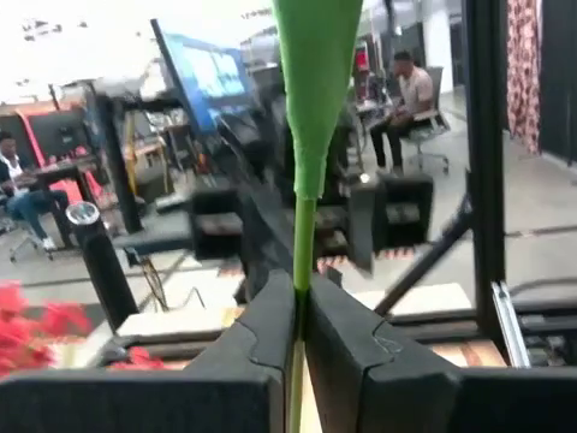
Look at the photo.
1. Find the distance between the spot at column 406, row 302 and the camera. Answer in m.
0.76 m
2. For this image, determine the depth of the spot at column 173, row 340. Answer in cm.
78 cm
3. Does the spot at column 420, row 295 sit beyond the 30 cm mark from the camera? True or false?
True
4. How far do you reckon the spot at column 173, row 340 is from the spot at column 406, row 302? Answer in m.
0.47 m
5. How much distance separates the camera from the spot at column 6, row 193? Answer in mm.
3864 mm
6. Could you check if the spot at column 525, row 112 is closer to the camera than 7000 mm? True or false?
True
